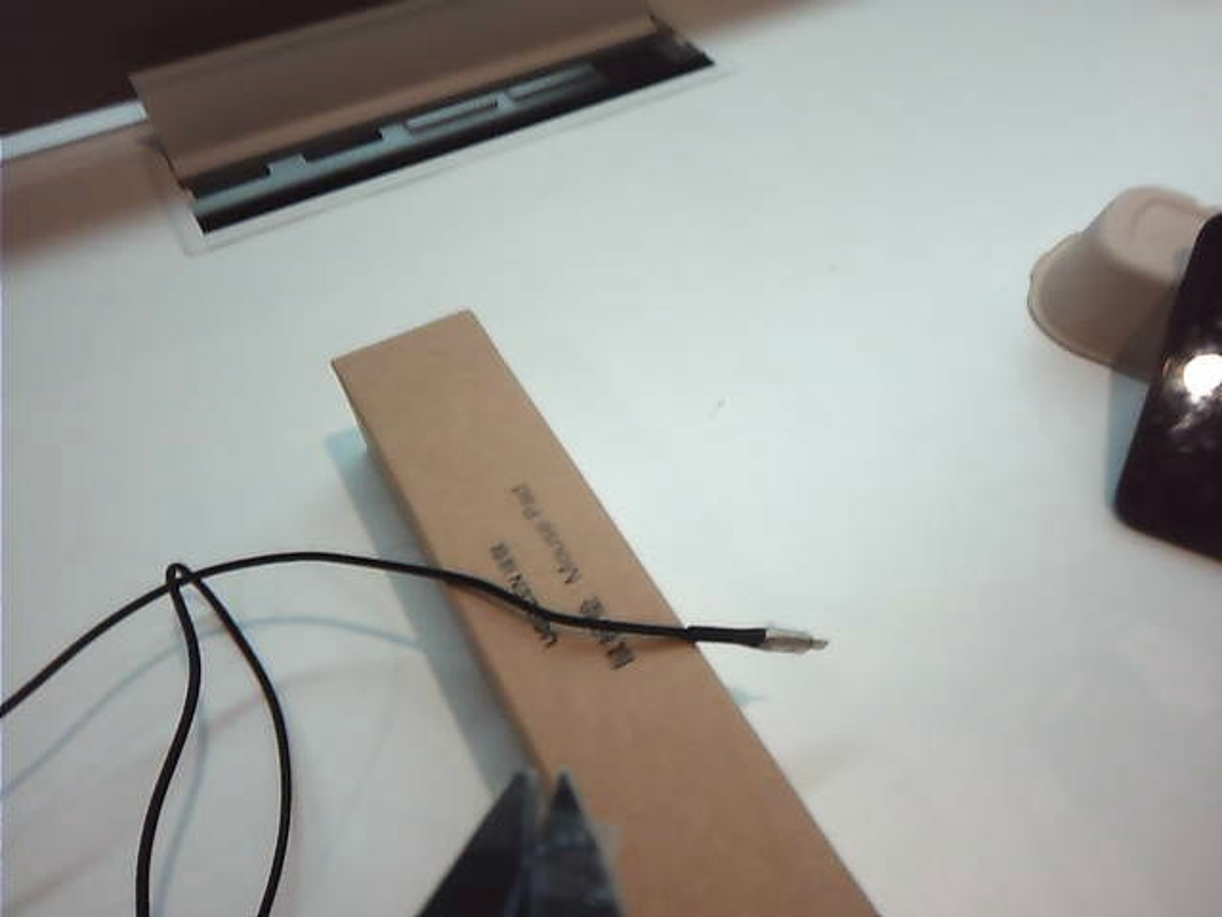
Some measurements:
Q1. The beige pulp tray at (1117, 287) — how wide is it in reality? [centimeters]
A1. I'd estimate 6.5 cm.

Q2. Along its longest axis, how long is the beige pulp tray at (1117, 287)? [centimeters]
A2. Best guess, 9.8 cm.

